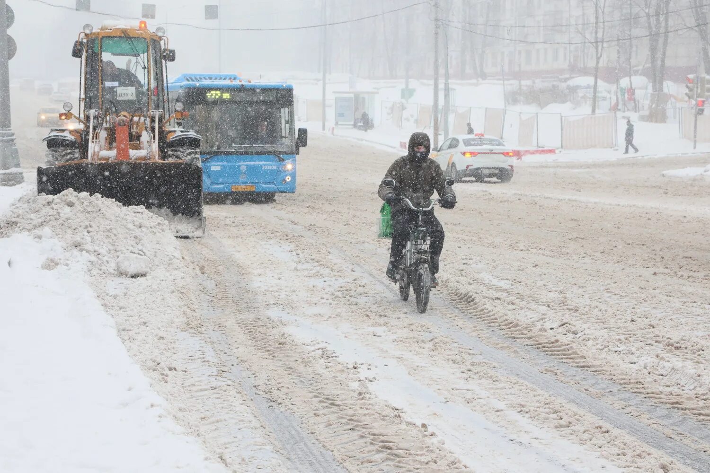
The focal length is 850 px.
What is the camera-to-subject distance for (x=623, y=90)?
5881 cm

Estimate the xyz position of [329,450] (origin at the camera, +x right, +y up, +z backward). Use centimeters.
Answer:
(-14, -122, -488)

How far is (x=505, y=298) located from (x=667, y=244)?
16.9ft

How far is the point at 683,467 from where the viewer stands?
461cm

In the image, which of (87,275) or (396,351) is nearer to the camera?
(396,351)

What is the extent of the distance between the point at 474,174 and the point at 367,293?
15.3 m

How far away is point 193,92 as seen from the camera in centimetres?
1792

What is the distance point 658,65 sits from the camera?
73000 millimetres

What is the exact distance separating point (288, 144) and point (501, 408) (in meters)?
13.2

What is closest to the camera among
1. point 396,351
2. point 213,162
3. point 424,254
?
point 396,351

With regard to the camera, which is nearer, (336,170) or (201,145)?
(201,145)

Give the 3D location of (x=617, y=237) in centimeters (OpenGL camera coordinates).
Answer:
(420, -1, -1366)

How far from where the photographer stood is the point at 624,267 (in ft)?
35.6

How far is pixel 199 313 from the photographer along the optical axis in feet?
27.3

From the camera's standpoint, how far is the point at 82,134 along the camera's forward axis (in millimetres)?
14570

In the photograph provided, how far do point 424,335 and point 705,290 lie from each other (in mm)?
3739

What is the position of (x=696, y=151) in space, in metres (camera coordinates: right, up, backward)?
(15.45, 3.86, -38.59)

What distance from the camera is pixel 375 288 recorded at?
9641 mm

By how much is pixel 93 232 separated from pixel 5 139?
1105 centimetres

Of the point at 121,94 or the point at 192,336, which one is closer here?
the point at 192,336

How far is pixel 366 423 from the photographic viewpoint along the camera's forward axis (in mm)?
5305

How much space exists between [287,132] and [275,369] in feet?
40.1

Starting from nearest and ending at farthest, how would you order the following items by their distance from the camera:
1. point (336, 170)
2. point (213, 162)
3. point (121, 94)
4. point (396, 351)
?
point (396, 351), point (121, 94), point (213, 162), point (336, 170)
